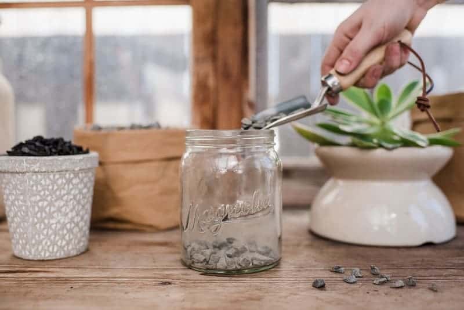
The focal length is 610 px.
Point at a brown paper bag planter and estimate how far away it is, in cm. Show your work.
Pixel: (135, 177)
Opposite edges: (126, 130), (145, 229)
Size in the image = √((145 - 126)² + (229 - 130)²) = 101 px
True size ≈ 12.0 cm
Depth = focal length × true size / size in the image = 610 × 12.0 / 101 = 72.5 cm
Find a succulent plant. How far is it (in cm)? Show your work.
Pixel: (373, 122)
Opposite edges: (293, 125), (458, 128)
Size in the image = √((458 - 293)² + (128 - 125)²) = 165 px
True size ≈ 19.3 cm
Depth = focal length × true size / size in the image = 610 × 19.3 / 165 = 71.4 cm
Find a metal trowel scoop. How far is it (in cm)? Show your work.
Pixel: (327, 86)
Opposite edges: (249, 127), (411, 36)
Size in the image = √((411 - 249)² + (127 - 36)²) = 186 px
True size ≈ 20.2 cm
Depth = focal length × true size / size in the image = 610 × 20.2 / 186 = 66.2 cm
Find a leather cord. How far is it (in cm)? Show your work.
Pixel: (423, 98)
Opposite edges: (400, 40), (437, 131)
Size in the image = √((437 - 400)² + (131 - 40)²) = 98 px
True size ≈ 9.9 cm
Depth = focal length × true size / size in the image = 610 × 9.9 / 98 = 61.6 cm
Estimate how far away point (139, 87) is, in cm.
91.6
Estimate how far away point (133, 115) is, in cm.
92.2
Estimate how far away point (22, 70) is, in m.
0.909
